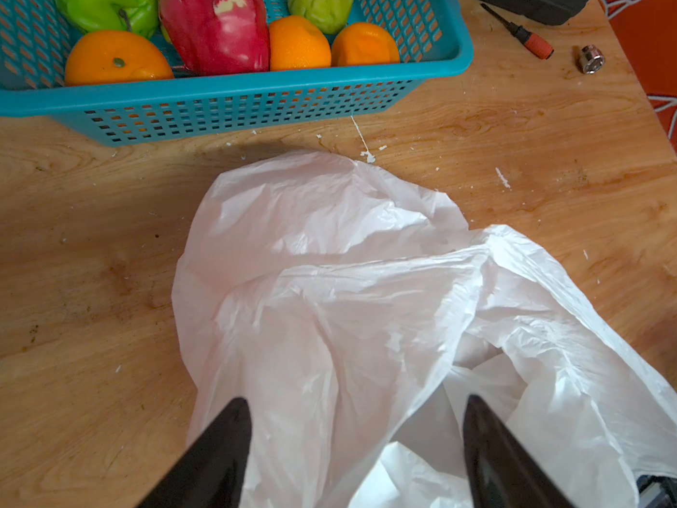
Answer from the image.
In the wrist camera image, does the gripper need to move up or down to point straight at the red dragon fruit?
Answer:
Up.
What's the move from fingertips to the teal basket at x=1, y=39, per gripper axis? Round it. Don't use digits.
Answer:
Left: twenty-one centimetres / up: nine centimetres / forward: seventeen centimetres.
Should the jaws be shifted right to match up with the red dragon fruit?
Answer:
Nope.
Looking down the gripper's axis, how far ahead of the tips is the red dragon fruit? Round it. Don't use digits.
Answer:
Twenty-two centimetres.
